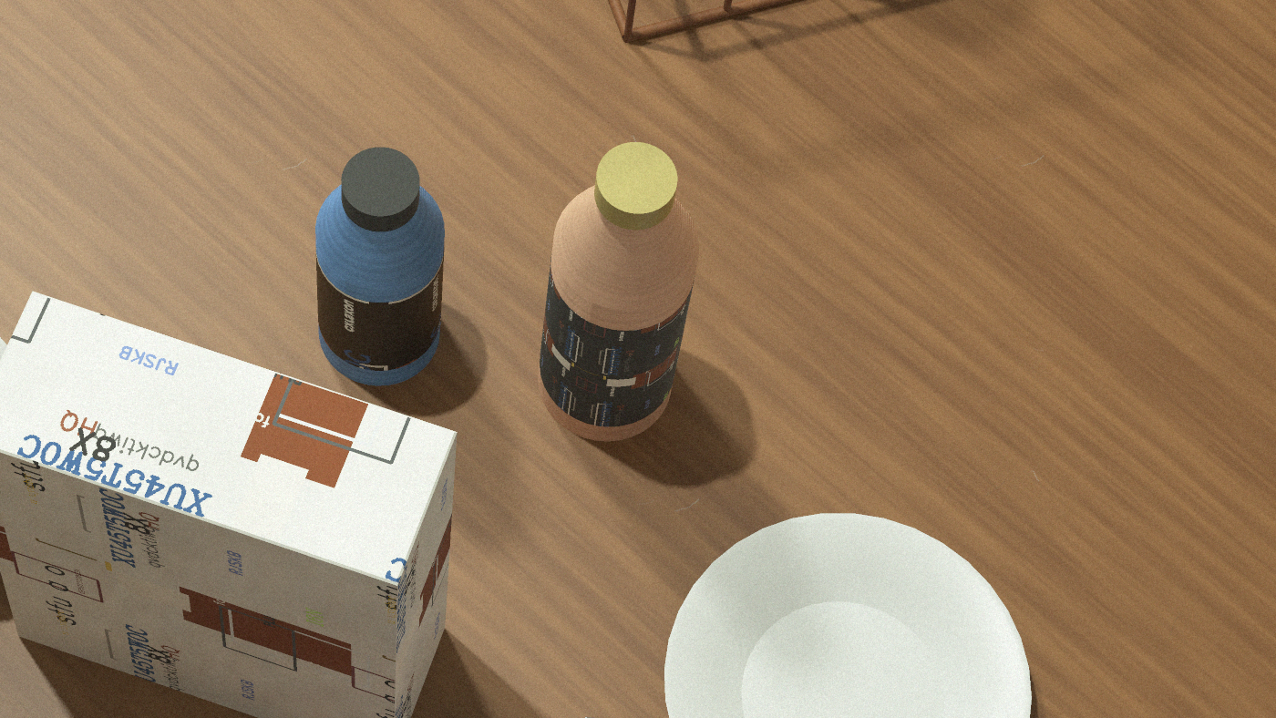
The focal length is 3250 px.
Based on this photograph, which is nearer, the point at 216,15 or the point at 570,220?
the point at 570,220

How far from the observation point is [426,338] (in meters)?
1.33

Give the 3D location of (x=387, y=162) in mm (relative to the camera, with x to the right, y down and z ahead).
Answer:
(-96, -75, 1244)

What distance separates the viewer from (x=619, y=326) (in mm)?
1247

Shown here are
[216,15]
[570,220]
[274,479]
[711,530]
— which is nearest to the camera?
[274,479]

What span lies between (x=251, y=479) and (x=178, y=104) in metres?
0.33

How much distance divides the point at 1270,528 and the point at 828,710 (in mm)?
207

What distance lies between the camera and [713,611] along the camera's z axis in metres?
1.30

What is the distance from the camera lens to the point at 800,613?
1.32 m

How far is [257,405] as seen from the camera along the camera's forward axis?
1127mm

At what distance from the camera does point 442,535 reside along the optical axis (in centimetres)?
118.9

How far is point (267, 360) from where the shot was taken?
135.0 cm

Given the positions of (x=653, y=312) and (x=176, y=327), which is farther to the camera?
(x=176, y=327)

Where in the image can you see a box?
[219, 521]

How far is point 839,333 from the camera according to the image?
137.5cm

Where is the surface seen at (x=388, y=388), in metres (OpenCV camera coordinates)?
(-0.103, 0.012, 1.349)

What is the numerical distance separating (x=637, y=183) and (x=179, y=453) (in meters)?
0.20

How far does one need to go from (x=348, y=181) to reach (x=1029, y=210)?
1.071 feet
